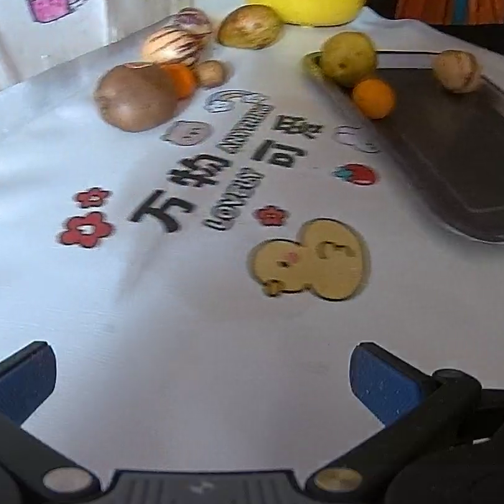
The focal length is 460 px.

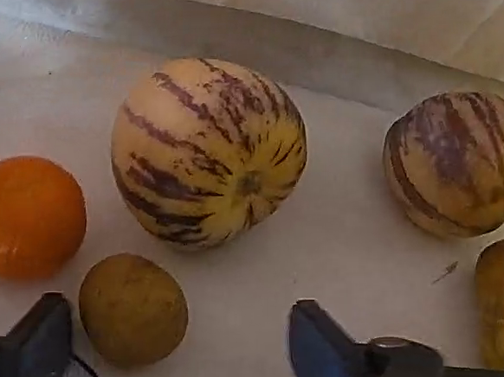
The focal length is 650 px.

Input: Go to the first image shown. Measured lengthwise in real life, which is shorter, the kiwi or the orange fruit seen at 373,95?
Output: The orange fruit
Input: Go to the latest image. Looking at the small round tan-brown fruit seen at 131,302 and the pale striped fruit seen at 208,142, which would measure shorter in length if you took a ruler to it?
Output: The small round tan-brown fruit
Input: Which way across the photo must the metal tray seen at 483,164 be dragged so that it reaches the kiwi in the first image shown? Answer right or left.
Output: Left
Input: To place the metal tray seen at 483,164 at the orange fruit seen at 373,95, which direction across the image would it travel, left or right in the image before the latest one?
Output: Left
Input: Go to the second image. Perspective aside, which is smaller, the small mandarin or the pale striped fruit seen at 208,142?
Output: The small mandarin
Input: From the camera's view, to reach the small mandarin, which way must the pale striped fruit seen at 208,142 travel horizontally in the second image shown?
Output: Left
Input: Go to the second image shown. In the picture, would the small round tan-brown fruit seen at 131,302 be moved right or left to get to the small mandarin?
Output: Left
